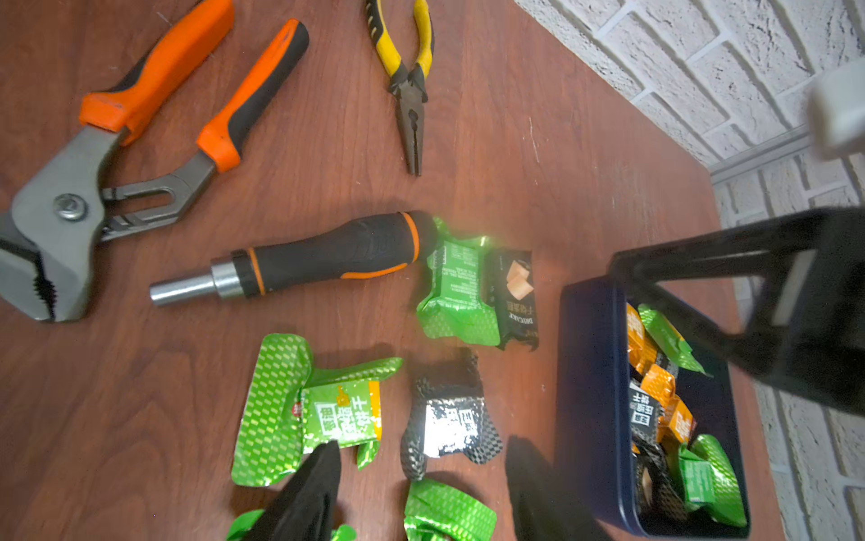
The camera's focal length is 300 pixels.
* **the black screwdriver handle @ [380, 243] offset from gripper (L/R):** left by 2.7 centimetres
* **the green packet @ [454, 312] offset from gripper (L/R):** right by 2.0 centimetres
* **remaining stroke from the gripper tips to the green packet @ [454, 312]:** 11.6 centimetres
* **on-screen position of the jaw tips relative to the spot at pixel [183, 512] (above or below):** above
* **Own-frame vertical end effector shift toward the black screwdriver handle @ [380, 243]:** up
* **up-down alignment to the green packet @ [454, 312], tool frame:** down by 2.7 centimetres
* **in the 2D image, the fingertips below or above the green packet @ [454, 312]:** below
